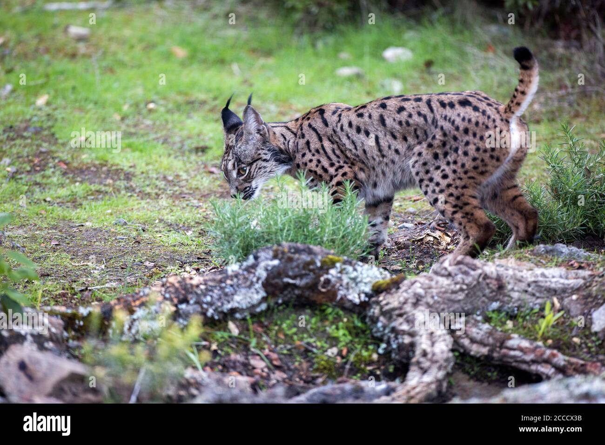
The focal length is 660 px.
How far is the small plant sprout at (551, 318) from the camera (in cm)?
452.0
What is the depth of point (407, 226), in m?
7.613
